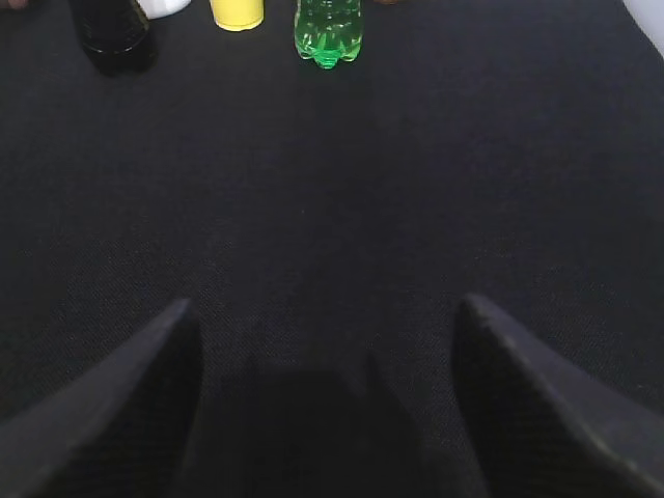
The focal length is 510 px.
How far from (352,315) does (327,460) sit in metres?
0.078

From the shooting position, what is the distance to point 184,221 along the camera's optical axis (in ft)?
1.099

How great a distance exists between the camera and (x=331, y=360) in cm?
27.8

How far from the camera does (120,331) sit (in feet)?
0.950

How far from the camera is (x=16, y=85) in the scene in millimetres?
421

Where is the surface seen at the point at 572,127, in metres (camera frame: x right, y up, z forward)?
(0.176, 0.076, 0.379)

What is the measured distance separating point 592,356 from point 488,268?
0.238ft

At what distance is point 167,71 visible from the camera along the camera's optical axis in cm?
42.8

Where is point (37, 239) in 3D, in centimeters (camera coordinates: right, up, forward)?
(-19.0, -0.6, 32.9)

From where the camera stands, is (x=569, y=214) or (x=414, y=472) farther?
(x=569, y=214)

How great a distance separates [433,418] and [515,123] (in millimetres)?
230

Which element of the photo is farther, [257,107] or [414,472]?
[257,107]

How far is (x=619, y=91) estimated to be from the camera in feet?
1.318

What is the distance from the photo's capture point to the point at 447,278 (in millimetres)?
307

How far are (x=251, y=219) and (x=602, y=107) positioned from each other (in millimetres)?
279

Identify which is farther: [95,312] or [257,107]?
[257,107]

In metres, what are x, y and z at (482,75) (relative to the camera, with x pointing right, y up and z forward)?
(0.121, 0.126, 0.416)

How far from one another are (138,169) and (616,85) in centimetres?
37.2

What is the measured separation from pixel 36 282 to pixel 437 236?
0.247 metres

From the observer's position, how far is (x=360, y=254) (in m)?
0.317

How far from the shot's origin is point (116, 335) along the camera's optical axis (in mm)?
288
